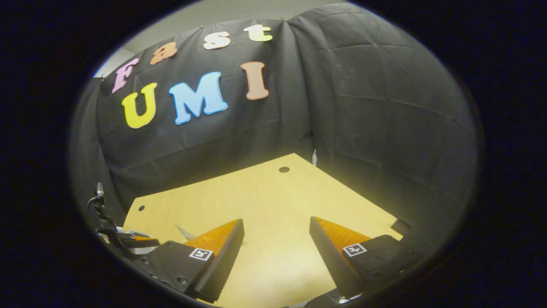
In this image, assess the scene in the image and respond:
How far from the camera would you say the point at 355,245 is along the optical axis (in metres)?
0.069

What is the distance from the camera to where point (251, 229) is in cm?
35.1

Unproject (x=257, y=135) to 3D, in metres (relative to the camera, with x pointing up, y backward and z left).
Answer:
(0.167, -0.890, 0.110)

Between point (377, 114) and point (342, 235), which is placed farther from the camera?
point (377, 114)

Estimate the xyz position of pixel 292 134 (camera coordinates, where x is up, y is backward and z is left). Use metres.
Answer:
(0.194, -0.977, -0.137)

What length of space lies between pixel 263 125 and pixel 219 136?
298mm

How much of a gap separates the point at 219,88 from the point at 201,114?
0.222 m

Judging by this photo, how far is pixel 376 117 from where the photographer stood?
21.90 inches

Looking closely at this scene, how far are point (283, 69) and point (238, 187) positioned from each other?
0.959 meters

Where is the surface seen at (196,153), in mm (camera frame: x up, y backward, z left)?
(31, -776, 492)

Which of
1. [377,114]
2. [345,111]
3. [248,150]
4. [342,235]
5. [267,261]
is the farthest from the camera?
[248,150]

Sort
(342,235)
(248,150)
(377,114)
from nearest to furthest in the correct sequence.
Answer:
(342,235), (377,114), (248,150)

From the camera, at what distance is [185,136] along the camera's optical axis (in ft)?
2.381

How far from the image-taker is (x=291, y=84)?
87.7 cm

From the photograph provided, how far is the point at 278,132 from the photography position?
0.948 m

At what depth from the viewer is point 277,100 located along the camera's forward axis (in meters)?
0.885

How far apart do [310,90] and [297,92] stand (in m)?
0.104

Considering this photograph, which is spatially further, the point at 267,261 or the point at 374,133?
the point at 374,133

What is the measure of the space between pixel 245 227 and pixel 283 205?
15.2 centimetres

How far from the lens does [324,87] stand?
78.1 cm

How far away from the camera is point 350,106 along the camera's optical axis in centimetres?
67.6

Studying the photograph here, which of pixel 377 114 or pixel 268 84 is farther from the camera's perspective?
pixel 268 84

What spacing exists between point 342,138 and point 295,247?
761 millimetres
